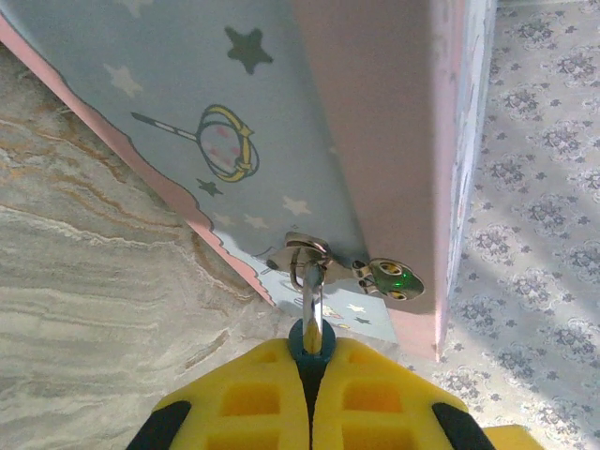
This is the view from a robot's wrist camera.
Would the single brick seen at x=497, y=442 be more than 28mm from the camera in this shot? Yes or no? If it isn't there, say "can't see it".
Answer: can't see it
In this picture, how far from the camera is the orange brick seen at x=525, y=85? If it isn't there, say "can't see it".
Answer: can't see it
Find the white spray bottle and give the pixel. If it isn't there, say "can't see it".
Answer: can't see it
